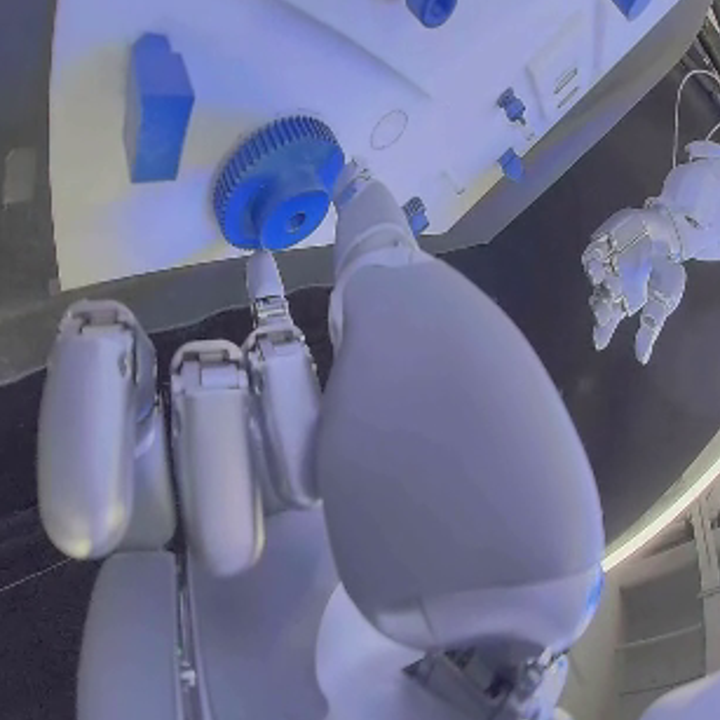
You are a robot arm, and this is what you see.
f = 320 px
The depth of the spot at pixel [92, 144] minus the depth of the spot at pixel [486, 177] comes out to -23.3 centimeters.
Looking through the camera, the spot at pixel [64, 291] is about 10.1 centimeters away.
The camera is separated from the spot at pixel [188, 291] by 17.0 centimeters.
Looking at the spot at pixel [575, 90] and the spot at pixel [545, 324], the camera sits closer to the spot at pixel [575, 90].
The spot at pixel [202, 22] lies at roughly 5.6 centimeters from the camera.
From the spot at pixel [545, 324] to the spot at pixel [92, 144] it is 106.7 centimeters.
